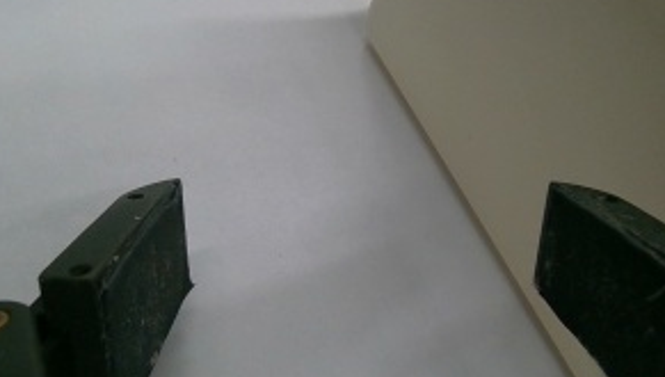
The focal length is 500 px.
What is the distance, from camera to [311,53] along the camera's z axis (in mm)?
180

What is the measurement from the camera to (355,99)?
0.17m

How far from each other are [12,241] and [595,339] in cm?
11.3

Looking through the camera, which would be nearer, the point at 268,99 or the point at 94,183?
the point at 94,183

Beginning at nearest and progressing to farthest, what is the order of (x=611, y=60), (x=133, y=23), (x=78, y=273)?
(x=78, y=273) < (x=611, y=60) < (x=133, y=23)

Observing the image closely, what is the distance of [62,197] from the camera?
112mm

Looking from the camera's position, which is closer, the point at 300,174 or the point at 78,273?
the point at 78,273

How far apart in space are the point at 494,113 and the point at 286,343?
0.283 ft

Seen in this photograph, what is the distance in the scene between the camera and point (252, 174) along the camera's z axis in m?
0.14

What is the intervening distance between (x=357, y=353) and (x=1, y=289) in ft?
0.27

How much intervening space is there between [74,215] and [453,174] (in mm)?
113

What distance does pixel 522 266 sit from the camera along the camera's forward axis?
0.474 ft

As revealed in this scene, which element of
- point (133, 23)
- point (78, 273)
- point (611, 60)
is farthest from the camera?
point (133, 23)

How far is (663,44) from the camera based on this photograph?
0.337ft

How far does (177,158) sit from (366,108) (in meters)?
0.07

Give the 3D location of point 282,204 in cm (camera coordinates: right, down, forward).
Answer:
(-1.5, 0.5, 14.3)

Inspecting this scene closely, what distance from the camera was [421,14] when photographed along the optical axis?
0.16 meters

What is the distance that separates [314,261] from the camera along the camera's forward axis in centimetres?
13.6

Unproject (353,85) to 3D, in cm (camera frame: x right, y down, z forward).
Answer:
(0.7, -3.6, 17.8)

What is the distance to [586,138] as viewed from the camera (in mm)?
110

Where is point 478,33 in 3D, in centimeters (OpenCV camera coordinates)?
(4.1, -4.4, 14.3)

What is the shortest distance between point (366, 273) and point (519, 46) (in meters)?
0.07
